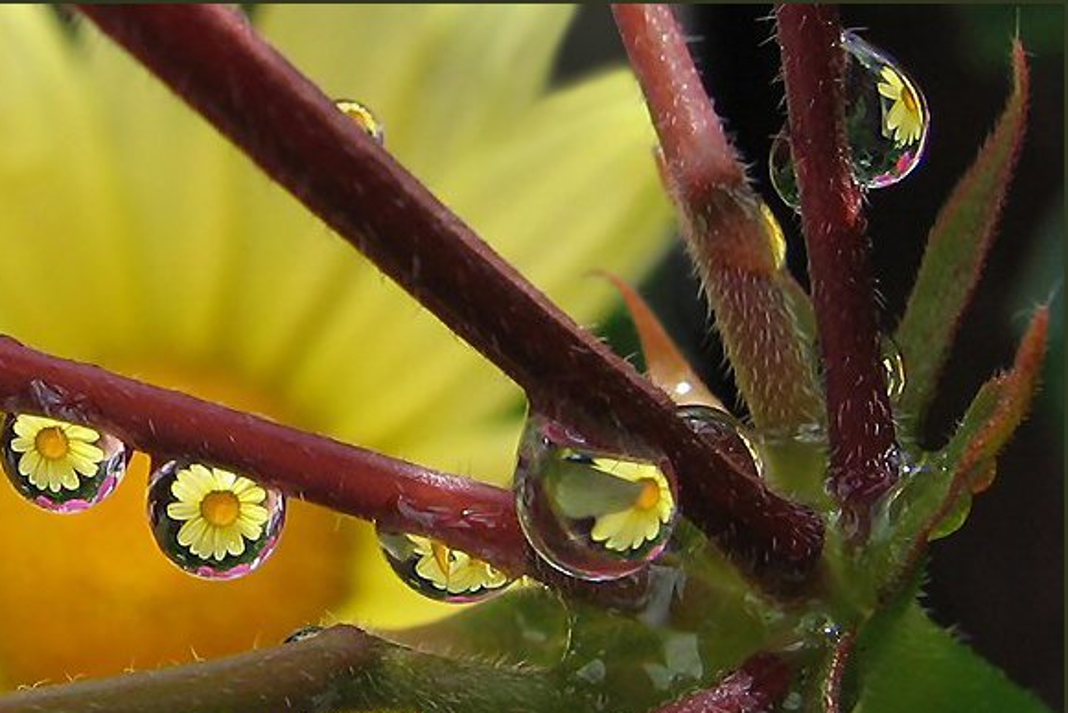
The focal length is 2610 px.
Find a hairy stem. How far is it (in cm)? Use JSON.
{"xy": [838, 258], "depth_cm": 6.7}
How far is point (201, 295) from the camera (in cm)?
11.9
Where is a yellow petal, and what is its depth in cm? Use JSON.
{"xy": [536, 229], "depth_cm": 10.9}
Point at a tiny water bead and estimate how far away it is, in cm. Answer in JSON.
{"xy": [868, 124], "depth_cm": 7.1}
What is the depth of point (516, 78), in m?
0.112
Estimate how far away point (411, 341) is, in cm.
11.6
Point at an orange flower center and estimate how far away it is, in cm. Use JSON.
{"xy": [131, 581], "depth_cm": 10.7}
